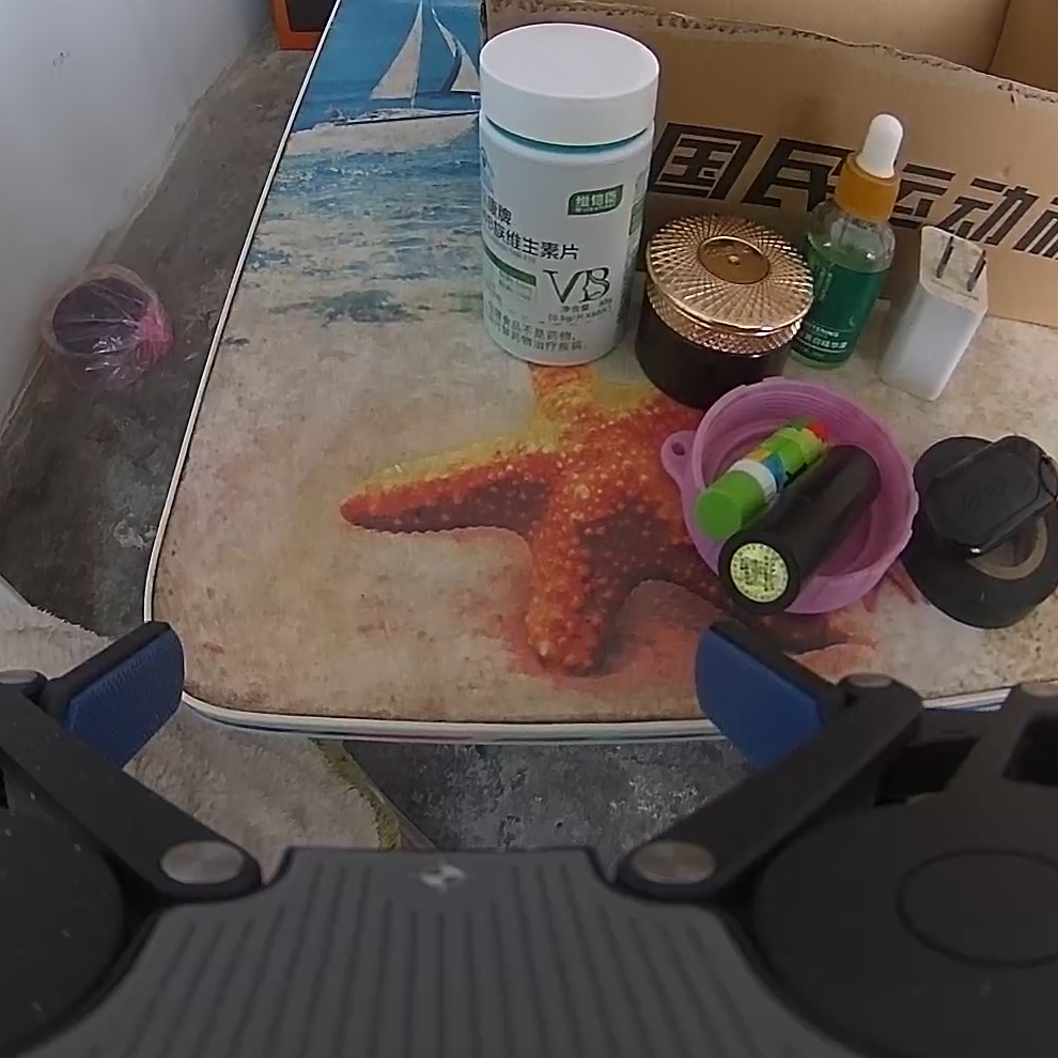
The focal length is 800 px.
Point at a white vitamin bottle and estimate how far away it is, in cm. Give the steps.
Location: (562, 197)
Edge pixels: (481, 190), (643, 198)
Span in pixels = √((643 - 481)² + (198 - 190)²) = 162 px
True span ≈ 4.9 cm
Distance from the camera = focal length · true span / span in pixels = 800 · 4.9 / 162 = 24.2 cm
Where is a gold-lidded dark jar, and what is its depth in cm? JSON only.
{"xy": [728, 309], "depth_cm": 23.5}
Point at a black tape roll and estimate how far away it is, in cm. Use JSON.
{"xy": [1000, 571], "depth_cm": 20.4}
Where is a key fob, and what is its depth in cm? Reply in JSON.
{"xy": [984, 491], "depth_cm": 20.9}
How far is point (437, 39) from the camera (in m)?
0.45
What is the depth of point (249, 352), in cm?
29.6
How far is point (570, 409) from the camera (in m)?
0.27
